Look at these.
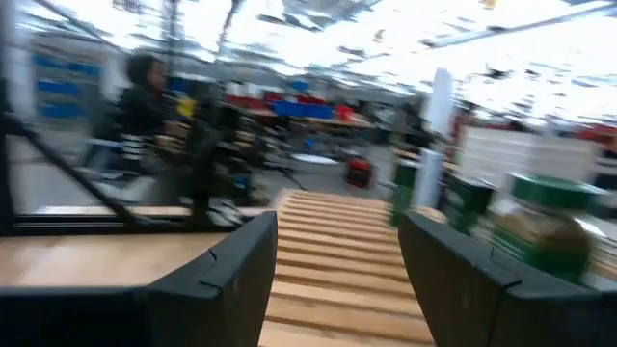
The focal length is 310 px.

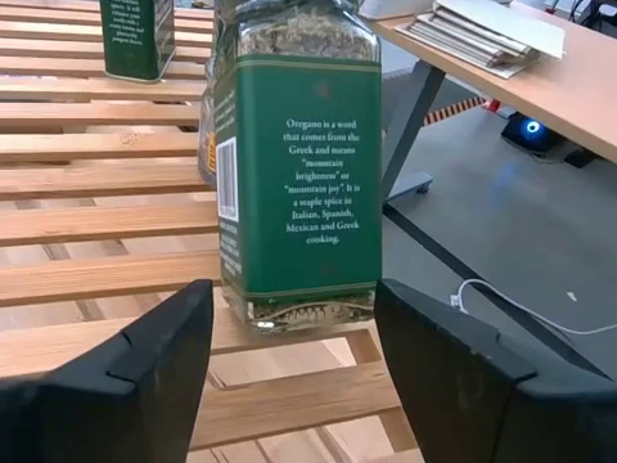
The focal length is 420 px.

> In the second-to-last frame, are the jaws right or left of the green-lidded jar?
Left
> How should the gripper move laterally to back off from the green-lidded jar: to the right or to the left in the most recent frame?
Right
